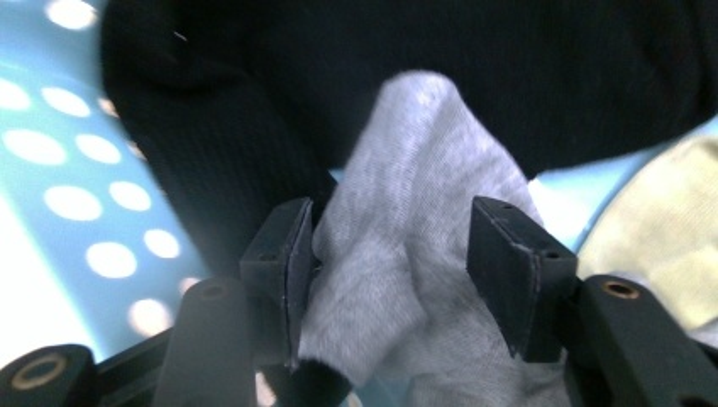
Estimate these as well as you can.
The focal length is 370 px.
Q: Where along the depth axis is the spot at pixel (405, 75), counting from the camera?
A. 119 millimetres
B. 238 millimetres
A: A
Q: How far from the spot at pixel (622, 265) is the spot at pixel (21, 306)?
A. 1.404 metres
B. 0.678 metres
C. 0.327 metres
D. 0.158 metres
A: D
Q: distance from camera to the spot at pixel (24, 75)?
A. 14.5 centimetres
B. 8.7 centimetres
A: B
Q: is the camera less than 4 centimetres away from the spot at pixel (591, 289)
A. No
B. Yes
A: A
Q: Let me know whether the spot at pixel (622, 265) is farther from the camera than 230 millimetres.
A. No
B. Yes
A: A
